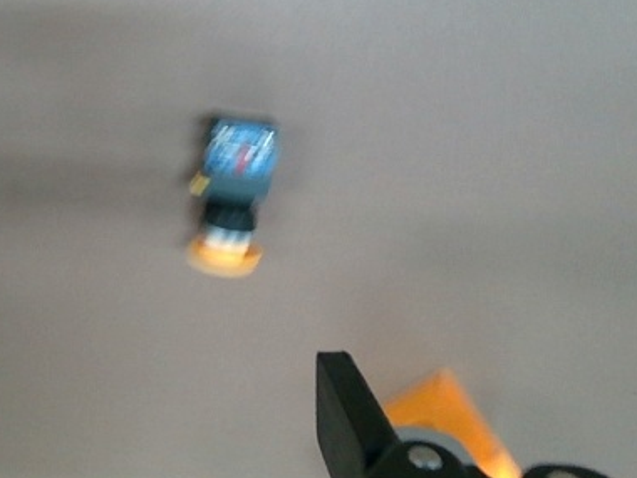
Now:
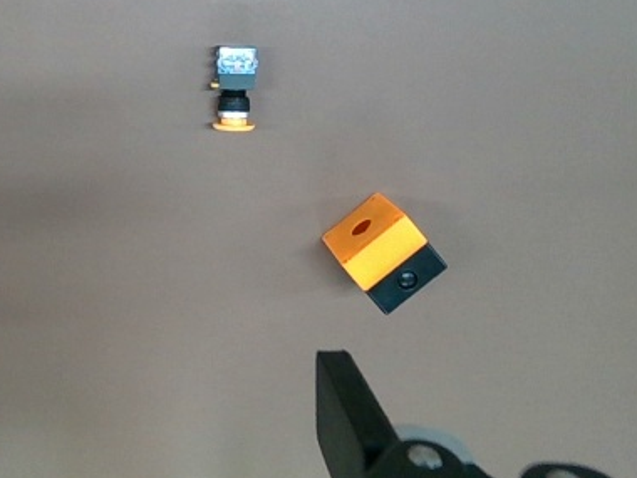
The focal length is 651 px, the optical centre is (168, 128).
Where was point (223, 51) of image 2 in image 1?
[222, 129]
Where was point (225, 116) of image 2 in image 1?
[211, 241]
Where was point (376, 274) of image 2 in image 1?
out of view
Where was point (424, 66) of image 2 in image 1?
[558, 185]
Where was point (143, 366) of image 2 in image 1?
out of view
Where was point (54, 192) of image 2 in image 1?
out of view
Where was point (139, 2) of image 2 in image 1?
[87, 23]
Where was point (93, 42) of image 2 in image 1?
[0, 82]
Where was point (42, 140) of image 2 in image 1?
out of view
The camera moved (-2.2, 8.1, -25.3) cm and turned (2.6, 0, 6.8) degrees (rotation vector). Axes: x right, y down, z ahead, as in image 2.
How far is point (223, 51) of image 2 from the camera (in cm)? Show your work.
Same point in image 1: (222, 129)
Lens distortion: small
Without the rotation = (222, 129) rotated by (-2.6, 0, -6.8) degrees = (224, 152)
Disparity in y = 152 − 51 = 101 px
Pixels from centre = 152 − 128 = 24 px
Depth = (focal length × move down − pixels from centre × move ahead) ÷ disparity = (651 × 8.1 − 24 × (-25.3)) ÷ 101 = (5273.1 − (-607.2)) ÷ 101 = 5880.3 ÷ 101 = 58.2 cm
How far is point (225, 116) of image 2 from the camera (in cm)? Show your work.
Same point in image 1: (211, 241)
Lens distortion: small
Without the rotation = (211, 241) rotated by (-2.6, 0, -6.8) degrees = (226, 266)
Disparity in y = 266 − 116 = 150 px
Pixels from centre = 266 − 128 = 138 px
Depth = (focal length × move down − pixels from centre × move ahead) ÷ disparity = (651 × 8.1 − 138 × (-25.3)) ÷ 150 = (5273.1 − (-3491.4)) ÷ 150 = 8764.5 ÷ 150 = 58.4 cm
